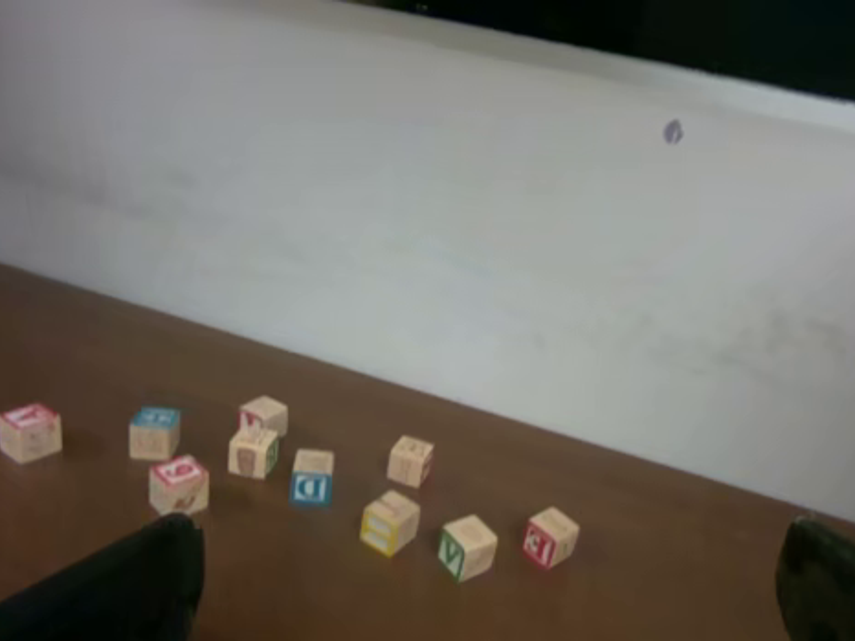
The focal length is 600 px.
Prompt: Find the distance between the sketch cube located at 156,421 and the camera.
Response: 48.0 cm.

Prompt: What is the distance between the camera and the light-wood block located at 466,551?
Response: 41.8 cm.

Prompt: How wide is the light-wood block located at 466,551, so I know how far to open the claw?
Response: 4.0 cm.

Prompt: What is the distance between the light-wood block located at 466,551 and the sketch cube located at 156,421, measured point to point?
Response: 27.4 cm.

